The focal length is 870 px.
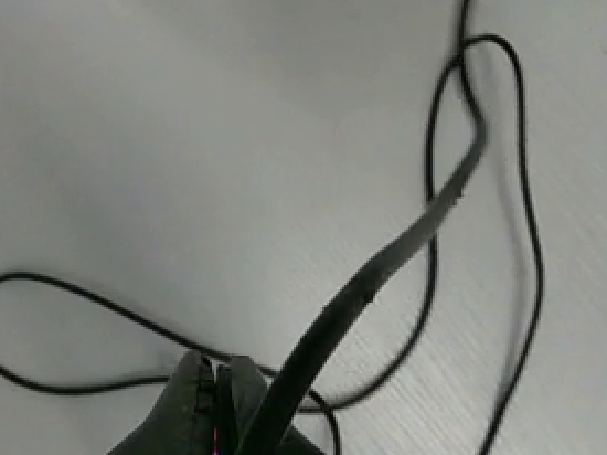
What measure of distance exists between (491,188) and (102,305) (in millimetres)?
175

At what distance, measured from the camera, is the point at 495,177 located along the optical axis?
0.382 meters

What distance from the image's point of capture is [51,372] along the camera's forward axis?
36.7 centimetres

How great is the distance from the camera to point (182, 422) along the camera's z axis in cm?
10.6

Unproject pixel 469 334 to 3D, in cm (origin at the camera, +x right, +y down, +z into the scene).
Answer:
(7.0, 4.6, 37.8)

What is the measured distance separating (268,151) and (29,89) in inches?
4.26

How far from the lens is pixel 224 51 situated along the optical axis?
0.377 metres

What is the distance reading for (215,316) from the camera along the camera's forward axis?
37.2 cm

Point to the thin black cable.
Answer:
(475, 155)

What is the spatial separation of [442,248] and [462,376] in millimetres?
55

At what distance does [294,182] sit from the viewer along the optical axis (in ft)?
1.236

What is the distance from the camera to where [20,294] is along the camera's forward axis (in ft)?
1.208

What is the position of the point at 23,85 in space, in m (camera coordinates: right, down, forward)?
(-0.124, -0.063, 0.372)

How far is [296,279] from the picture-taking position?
14.77 inches

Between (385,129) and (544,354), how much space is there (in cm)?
11.8
